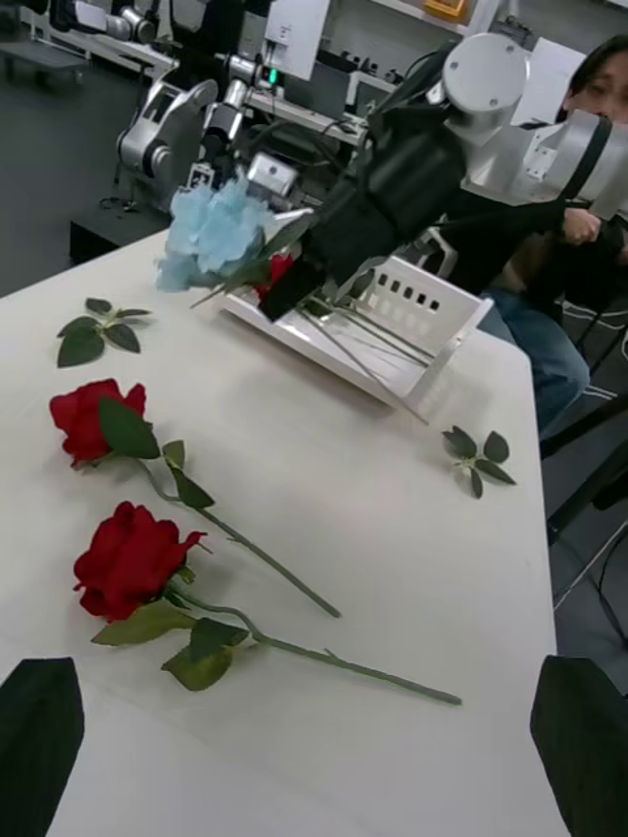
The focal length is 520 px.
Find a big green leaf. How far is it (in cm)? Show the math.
Position in the image: (121, 428)
Opposite edges: (99, 410), (157, 458)
Size in pixels = sqrt((157 - 99)^2 + (458 - 410)^2) = 75 px
Real size: about 6.6 cm
Distance from the camera = focal length * real size / size in pixels = 520 * 6.6 / 75 = 45.8 cm
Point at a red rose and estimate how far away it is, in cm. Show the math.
Position in the image: (130, 559)
Opposite edges: (93, 614), (157, 521)
Size in pixels = sqrt((157 - 93)^2 + (614 - 521)^2) = 113 px
Real size: about 7.8 cm
Distance from the camera = focal length * real size / size in pixels = 520 * 7.8 / 113 = 35.9 cm
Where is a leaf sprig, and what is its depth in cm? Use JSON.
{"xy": [84, 338], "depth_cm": 61.4}
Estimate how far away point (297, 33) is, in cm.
251.7
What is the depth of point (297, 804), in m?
0.32
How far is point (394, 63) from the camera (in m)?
4.76
